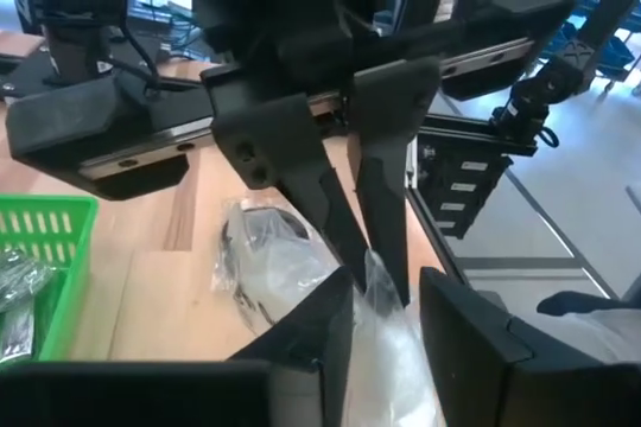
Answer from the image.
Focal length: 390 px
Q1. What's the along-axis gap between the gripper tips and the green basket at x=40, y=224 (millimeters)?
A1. 138

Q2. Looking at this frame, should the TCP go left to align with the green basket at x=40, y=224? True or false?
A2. true

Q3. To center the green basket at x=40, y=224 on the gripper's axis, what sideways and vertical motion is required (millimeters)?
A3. 220 left and 36 down

